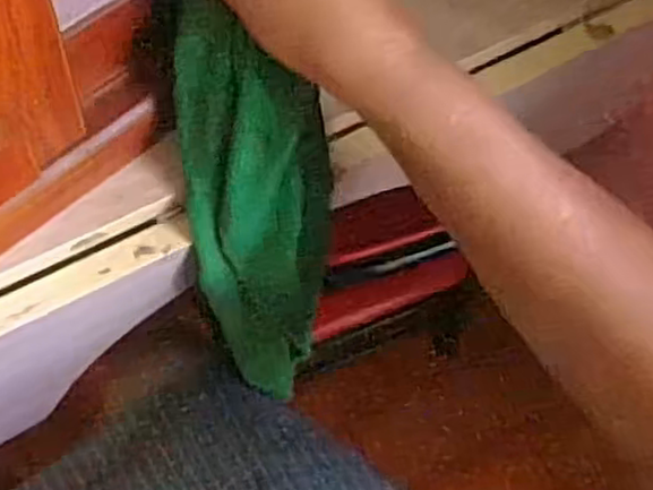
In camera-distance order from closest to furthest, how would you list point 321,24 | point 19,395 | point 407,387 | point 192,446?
1. point 321,24
2. point 19,395
3. point 192,446
4. point 407,387

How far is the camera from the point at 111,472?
1.924 ft

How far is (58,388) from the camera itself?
501 millimetres

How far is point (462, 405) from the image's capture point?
89.6 cm

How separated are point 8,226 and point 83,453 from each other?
27.7 centimetres

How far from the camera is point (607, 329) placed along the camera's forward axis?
1.162ft

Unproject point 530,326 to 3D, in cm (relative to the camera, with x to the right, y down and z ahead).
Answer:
(9.1, 3.6, 38.1)

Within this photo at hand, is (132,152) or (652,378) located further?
(132,152)

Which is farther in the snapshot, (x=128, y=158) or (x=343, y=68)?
(x=128, y=158)

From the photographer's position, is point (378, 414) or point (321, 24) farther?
point (378, 414)

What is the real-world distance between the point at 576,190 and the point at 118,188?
217 millimetres

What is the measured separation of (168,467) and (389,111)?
353 mm

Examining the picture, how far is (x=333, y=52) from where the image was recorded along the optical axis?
0.331 m

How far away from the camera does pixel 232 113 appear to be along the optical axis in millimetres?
375

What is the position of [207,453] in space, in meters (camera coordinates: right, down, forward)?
(-0.086, 0.147, 0.579)

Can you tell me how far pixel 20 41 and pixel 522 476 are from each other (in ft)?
2.387

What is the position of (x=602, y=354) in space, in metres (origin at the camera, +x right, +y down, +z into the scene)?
(0.115, 0.045, 0.360)

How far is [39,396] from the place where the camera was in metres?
0.495

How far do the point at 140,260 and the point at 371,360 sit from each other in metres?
0.574

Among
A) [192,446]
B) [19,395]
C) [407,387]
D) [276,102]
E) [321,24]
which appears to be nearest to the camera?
[321,24]

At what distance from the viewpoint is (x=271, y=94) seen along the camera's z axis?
36.7 centimetres

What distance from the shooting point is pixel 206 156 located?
15.35 inches

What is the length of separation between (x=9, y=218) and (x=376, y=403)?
654 mm
